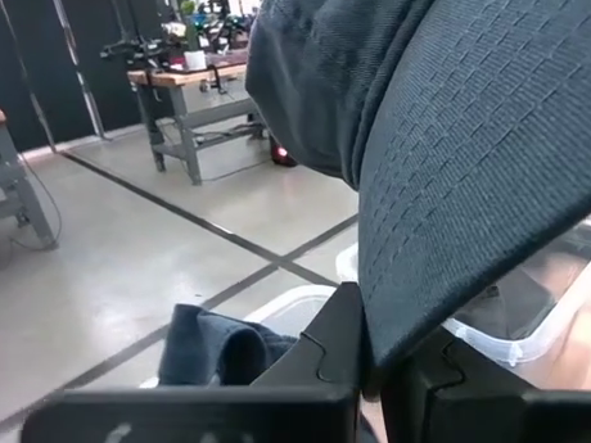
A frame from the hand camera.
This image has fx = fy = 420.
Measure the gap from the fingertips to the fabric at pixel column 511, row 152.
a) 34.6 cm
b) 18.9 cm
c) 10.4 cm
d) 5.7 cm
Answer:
d
